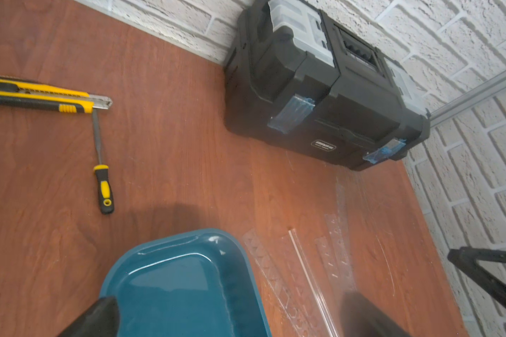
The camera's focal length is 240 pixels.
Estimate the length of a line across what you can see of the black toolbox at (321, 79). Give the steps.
Actual size ≈ 41.0 cm
Opposite edges: (228, 50), (428, 113)
Size in pixels = √((428 − 228)² + (113 − 50)²) = 210 px
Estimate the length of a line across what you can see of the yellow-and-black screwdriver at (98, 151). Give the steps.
Actual size ≈ 14.6 cm
Opposite edges: (92, 111), (108, 214)
Size in pixels = √((108 − 92)² + (214 − 111)²) = 104 px
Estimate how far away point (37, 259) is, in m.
0.253
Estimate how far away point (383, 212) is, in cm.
59.3
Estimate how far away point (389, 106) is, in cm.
41.6
